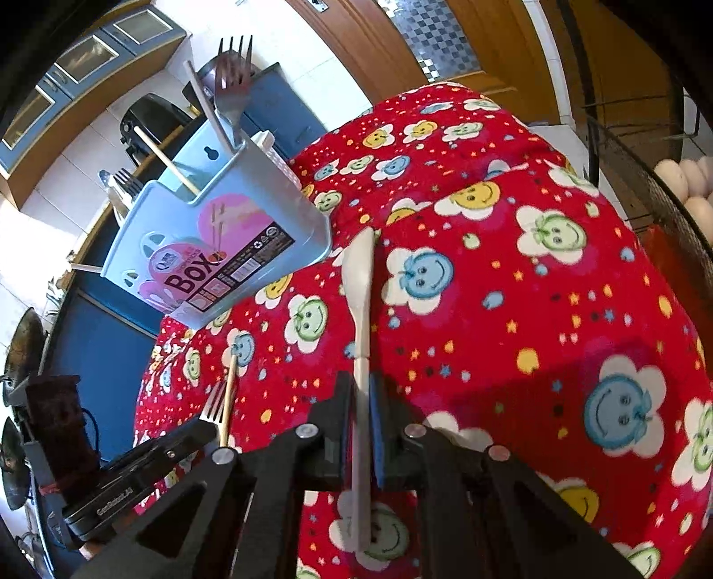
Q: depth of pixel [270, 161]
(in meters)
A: 0.184 m.
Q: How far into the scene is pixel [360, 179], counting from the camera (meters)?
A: 0.242 m.
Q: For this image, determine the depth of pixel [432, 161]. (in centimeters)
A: 19.3 cm.
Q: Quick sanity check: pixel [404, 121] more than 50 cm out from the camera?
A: No.
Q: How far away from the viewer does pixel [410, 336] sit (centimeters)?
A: 12.6 cm.
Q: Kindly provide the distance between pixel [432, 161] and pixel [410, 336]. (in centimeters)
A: 15.3 cm.
